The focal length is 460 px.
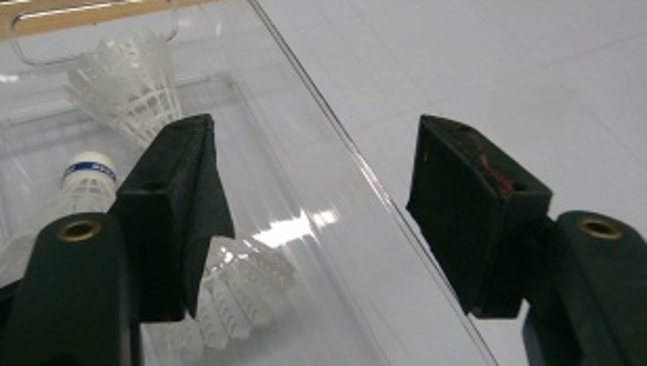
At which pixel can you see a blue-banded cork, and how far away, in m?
(91, 165), 0.217 m

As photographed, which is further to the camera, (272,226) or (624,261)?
(272,226)

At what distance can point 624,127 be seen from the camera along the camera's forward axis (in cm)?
36.6

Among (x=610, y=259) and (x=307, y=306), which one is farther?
(x=307, y=306)

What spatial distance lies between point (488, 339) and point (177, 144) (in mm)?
211

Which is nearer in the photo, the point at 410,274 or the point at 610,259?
the point at 610,259

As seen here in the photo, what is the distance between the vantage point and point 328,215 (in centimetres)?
26.6

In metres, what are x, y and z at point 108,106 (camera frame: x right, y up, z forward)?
(-0.118, 0.042, 0.240)

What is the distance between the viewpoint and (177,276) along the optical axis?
83 mm

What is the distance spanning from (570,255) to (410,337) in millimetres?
177

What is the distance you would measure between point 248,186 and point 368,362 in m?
0.116

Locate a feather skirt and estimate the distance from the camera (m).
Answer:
[248,278], 0.233 m

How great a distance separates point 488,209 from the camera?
87 mm

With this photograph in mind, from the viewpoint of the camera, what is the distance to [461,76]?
35.9 cm

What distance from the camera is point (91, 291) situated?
0.199 ft

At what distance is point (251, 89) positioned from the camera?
307mm

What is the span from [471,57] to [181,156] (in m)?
0.333

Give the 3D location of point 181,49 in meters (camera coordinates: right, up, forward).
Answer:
(-0.100, 0.094, 0.313)

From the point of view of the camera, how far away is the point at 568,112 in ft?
1.188
